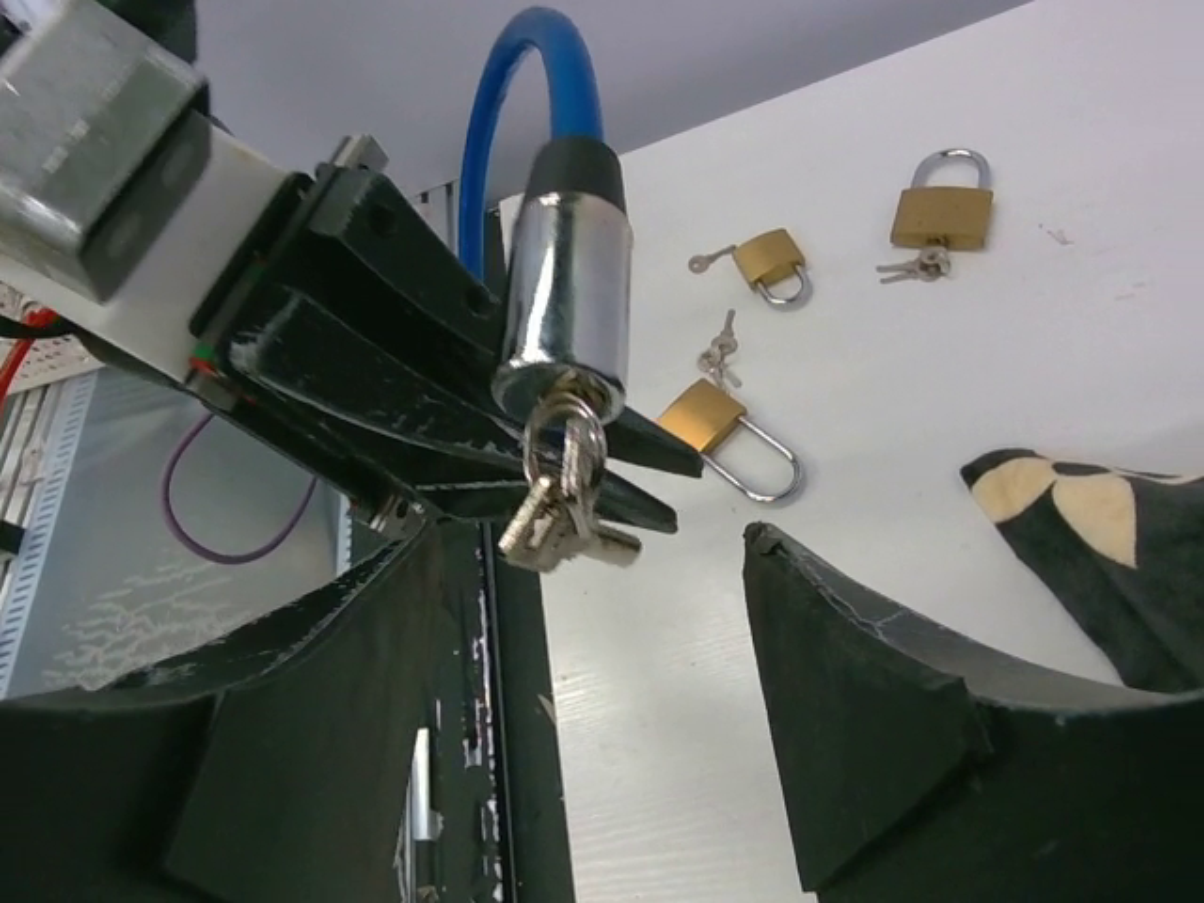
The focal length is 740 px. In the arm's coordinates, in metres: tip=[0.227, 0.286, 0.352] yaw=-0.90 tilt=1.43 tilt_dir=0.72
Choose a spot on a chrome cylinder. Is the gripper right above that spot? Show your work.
Chrome cylinder: pixel (570, 258)
Where the gripper would land: (592, 536)
Offset right in the image ≈ 0.008 m (measured parallel to the ground, though from here the point appears left of the landing spot)
Offset up in the image ≈ 0.036 m
Image right, in the arm's axes = (cos(yaw), sin(yaw)) = (cos(-0.90), sin(-0.90)) = (0.622, -0.783)
Image up, in the arm's axes = (-sin(yaw), cos(yaw)) = (0.783, 0.622)
Move = offset right × image right + offset up × image up = 0.008 × (0.622, -0.783) + 0.036 × (0.783, 0.622) = (0.033, 0.016) m
Goal = tip + move = (0.227, 0.286) + (0.033, 0.016) = (0.260, 0.302) m
Distance to move = √(0.033² + 0.016²) = 0.037 m
Lined up (within 0.02 m)? 0.037 ≥ 0.02, so no
